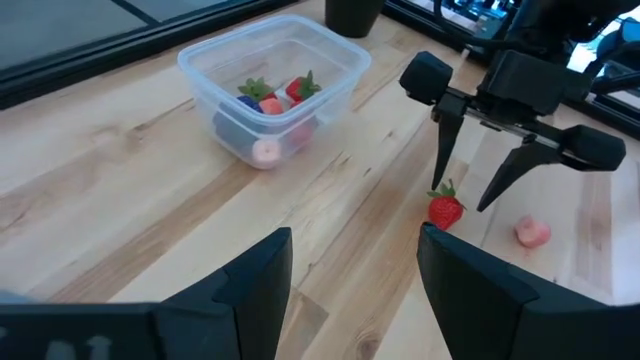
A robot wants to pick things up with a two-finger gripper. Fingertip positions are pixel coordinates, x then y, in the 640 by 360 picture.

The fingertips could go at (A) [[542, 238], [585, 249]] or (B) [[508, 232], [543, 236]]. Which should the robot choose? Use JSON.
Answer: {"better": "B", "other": "misses"}

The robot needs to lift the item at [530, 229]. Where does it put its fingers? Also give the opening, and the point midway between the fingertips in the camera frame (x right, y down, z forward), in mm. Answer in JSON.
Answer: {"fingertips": [[514, 205], [537, 267]], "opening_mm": 75, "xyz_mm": [213, 53, 338]}

